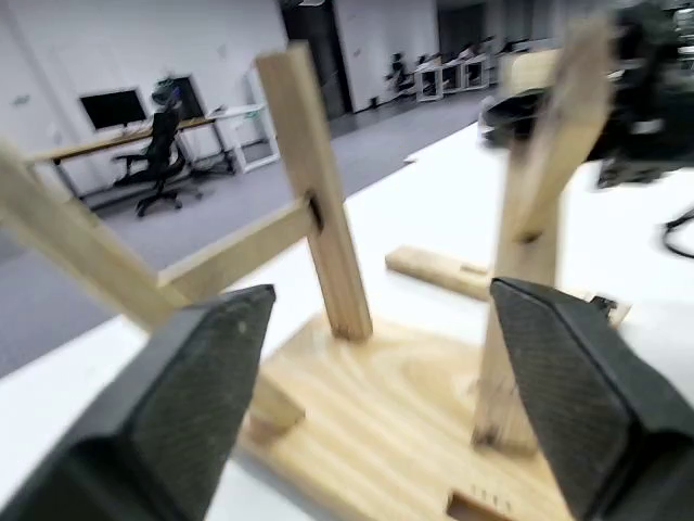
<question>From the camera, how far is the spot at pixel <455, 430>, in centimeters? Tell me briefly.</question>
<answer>From the lens, the spot at pixel <455, 430> is about 20.7 cm away.</answer>
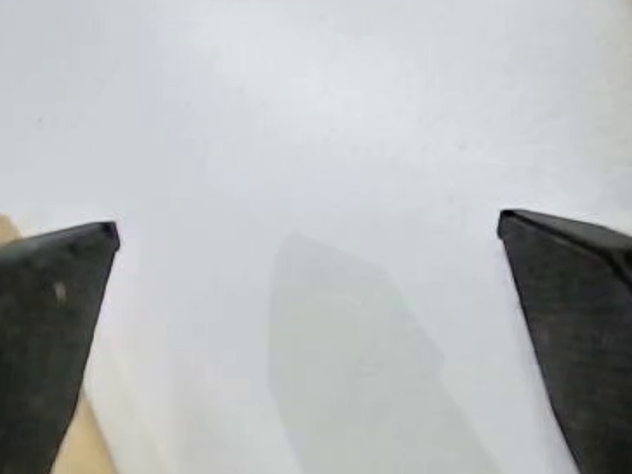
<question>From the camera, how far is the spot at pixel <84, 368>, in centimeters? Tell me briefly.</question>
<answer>From the lens, the spot at pixel <84, 368> is about 8.4 cm away.</answer>
